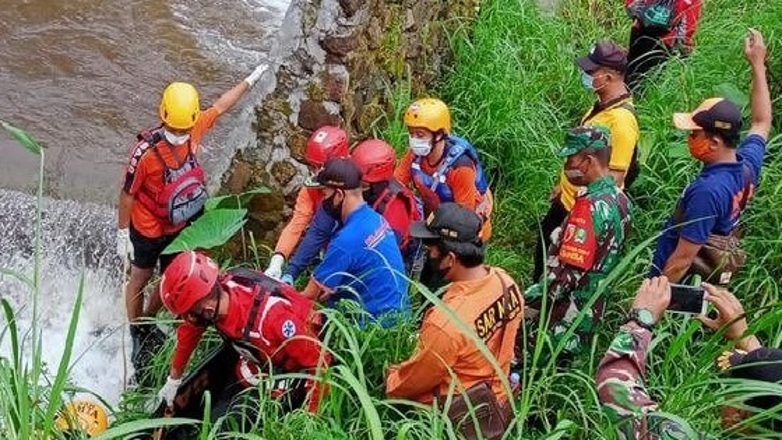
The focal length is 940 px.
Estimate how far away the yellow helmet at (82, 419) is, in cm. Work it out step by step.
Endpoints: (56, 416), (109, 426)
True span ~ 20.9 cm
Span in the image = sqrt((109 - 56)**2 + (426 - 416)**2) = 54 px
Distance from the camera = focal length * true span / span in the image = 940 * 20.9 / 54 = 363.8 cm
